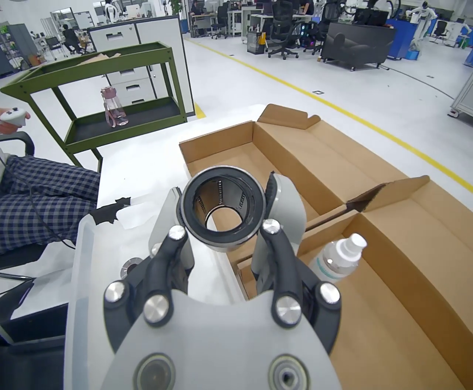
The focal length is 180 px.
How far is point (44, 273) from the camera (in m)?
0.92
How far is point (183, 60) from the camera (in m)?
1.65
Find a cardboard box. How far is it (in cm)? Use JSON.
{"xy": [294, 145], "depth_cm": 41.4}
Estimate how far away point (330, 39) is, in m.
2.87
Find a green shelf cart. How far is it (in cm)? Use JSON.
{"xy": [89, 132], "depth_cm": 103.7}
